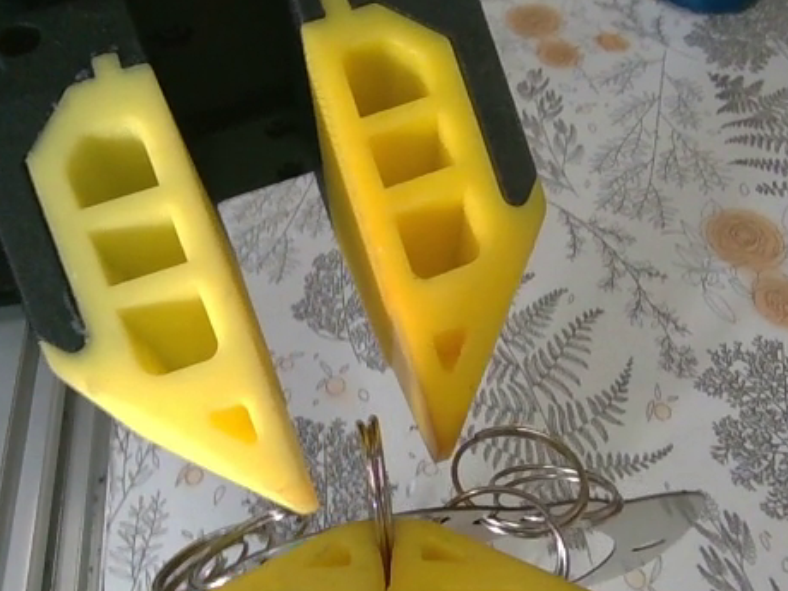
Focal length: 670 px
### The silvery key blade at <655, 525> — how far ahead of the fingertips along the approach axis in centimetres? A rough figure will do. Reply in plain English.
Close to 13 cm.

### Which way is the silvery key blade at <655, 525>, left or right of the gripper jaws? Reply in plain English.
The answer is right.

